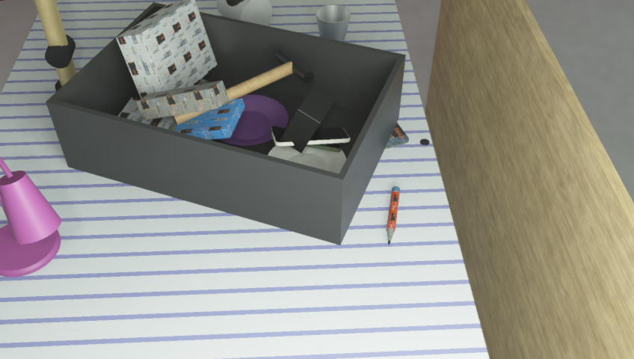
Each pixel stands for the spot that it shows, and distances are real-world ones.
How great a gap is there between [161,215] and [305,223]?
0.286m

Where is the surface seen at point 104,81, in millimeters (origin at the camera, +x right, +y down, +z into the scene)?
(-451, -207, 1440)

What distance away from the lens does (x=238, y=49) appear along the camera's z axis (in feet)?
5.092

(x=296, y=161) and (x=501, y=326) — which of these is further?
(x=501, y=326)

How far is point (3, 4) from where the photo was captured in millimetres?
3726

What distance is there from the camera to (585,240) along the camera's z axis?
46.13 inches

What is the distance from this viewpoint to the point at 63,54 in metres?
1.480

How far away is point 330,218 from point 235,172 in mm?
191

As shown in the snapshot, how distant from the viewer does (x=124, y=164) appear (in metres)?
1.337

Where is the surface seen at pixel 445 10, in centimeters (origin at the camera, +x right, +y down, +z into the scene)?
(40.4, -53.4, 214.3)

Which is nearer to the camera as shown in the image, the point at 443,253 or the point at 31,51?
the point at 443,253

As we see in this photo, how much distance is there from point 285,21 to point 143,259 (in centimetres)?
85.4

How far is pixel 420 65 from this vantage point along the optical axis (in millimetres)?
3326

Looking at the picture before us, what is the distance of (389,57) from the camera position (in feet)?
4.657

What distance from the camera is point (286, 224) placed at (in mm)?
1278

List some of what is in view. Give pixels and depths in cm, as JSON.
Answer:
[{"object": "cup", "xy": [333, 16], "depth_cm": 176.0}, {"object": "marker", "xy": [392, 212], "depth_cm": 130.1}]

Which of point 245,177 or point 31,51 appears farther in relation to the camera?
point 31,51

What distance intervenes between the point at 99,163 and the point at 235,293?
0.416m
